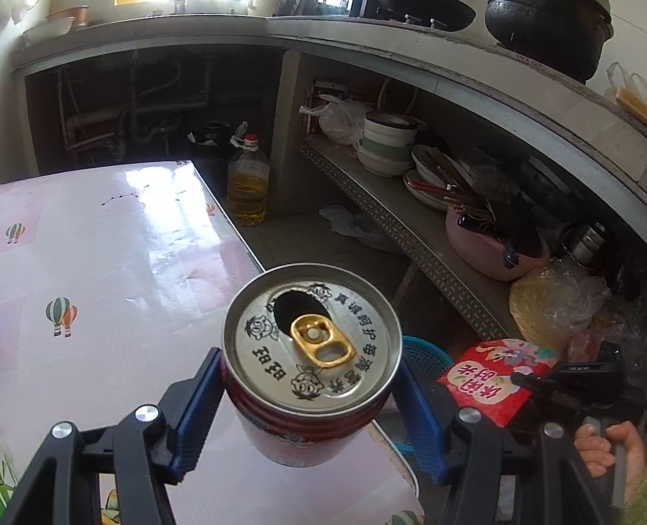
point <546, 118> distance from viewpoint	273 millimetres
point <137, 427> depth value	60 millimetres
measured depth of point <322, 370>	91 millimetres
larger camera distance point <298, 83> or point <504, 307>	Point <298, 83>
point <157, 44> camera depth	721 millimetres
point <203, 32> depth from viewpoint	765 millimetres
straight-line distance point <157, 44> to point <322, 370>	1127 millimetres
